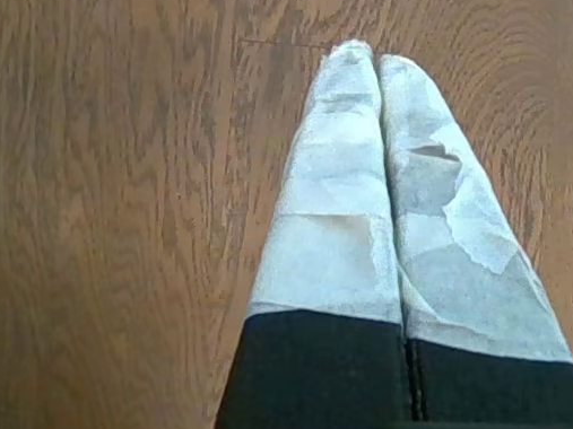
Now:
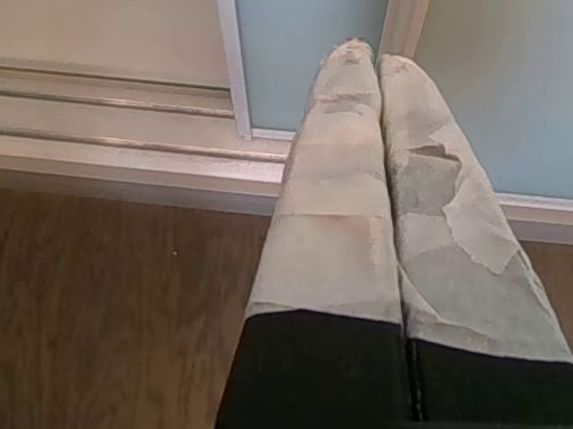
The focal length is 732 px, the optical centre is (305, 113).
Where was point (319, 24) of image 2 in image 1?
out of view
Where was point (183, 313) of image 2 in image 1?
out of view
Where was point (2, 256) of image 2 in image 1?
out of view
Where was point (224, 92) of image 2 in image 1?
out of view
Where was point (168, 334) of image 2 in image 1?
out of view
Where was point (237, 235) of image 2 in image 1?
out of view
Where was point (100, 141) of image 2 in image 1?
out of view
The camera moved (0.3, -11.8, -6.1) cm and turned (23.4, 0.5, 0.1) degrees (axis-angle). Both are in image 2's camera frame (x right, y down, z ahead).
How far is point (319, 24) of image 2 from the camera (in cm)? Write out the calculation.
Match in image 1: out of view, so can't triangulate
Depth by eye ≈ 51.8 cm
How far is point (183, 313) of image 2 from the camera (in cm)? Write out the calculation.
Match in image 1: out of view, so can't triangulate
Depth by eye ≈ 69.7 cm
